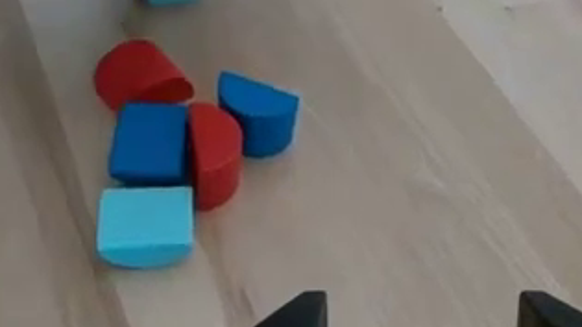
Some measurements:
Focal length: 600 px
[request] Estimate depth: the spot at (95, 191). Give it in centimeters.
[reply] Roughly 27.6 cm from the viewpoint.
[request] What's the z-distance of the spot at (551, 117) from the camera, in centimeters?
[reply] Estimated at 34.3 cm.
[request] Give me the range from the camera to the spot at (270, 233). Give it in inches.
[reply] Its depth is about 10.8 in.
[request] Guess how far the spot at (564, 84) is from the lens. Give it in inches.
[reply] Estimated at 14.3 in.
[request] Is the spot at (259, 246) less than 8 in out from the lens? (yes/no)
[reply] No
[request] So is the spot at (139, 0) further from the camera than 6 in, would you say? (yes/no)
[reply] Yes
